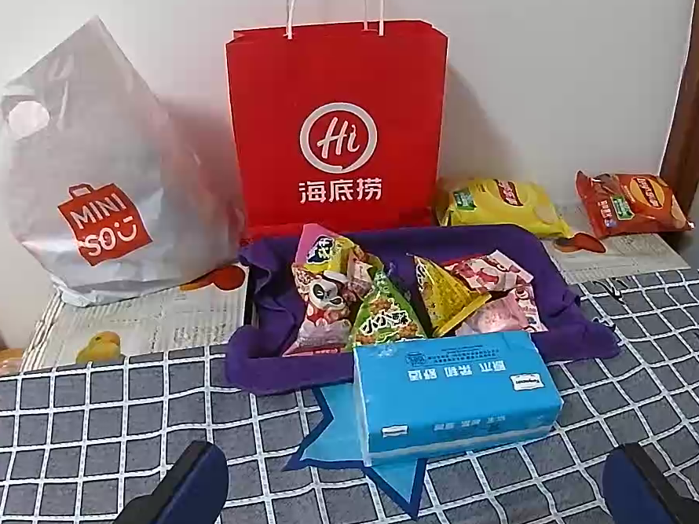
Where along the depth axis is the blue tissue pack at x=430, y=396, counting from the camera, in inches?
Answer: About 14.1 inches
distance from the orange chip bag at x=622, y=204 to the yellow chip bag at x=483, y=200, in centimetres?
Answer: About 23.3 centimetres
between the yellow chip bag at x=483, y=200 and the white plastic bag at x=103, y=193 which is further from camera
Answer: The yellow chip bag
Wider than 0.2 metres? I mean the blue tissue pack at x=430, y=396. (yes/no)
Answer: No
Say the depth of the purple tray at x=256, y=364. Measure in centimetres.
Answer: About 39.9 centimetres
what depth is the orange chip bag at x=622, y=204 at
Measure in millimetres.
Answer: About 681 millimetres
